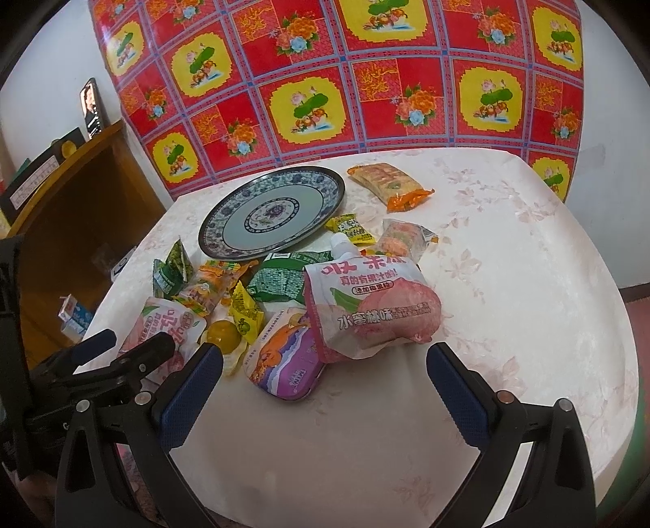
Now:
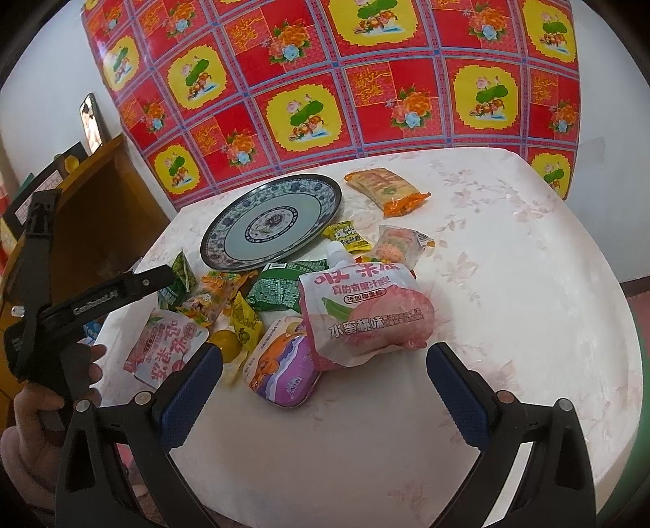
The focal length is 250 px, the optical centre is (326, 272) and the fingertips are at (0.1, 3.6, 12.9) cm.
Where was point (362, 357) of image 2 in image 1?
[370, 350]
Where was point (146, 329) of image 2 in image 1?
[141, 318]
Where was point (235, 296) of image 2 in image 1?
[234, 286]
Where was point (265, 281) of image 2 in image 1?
[267, 271]
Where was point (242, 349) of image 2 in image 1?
[242, 341]
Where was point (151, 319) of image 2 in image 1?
[146, 308]
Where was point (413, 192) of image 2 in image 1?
[417, 188]
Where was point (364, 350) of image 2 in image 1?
[372, 343]
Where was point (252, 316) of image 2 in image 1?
[252, 306]
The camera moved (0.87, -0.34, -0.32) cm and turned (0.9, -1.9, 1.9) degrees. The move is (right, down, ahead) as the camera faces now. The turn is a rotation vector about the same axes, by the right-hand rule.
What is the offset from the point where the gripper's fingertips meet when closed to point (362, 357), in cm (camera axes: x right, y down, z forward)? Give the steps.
Same point in image 1: (370, 350)
Lens distortion: small
With the camera's turn undone = (370, 350) rotated by (-0.9, 1.9, -1.9) degrees = (382, 353)
Parallax in x = 382 - 362 = 20 px
Pixels from centre = 382 - 326 = 56 px
Depth = (focal length * move right - pixels from centre * move ahead) / parallax = (250 * 0.87 - 56 * (-0.32)) / 20 = (217.5 - (-17.92)) / 20 = 235.42 / 20 = 11.8 cm
Right of the camera ~ 1.8 cm
Down from the camera ~ 4.2 cm
From the fingertips = (right, down, depth) - fingertips = (1.8, 4.2, 11.8) - (0.1, 3.6, 12.9) = (1.7, 0.6, -1.1) cm
Is that point where the fingertips would close? yes
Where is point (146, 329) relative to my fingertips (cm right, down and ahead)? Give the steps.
Same point in image 1: (141, 318)
Lens distortion: too large to triangulate
Estimated depth ~ 17.3 cm
Right of the camera ~ -15.6 cm
Down from the camera ~ 5.0 cm
From the fingertips = (right, down, depth) - fingertips = (-15.6, 5.0, 17.3) - (0.1, 3.6, 12.9) = (-15.7, 1.4, 4.4) cm
Is that point where the fingertips would close? no
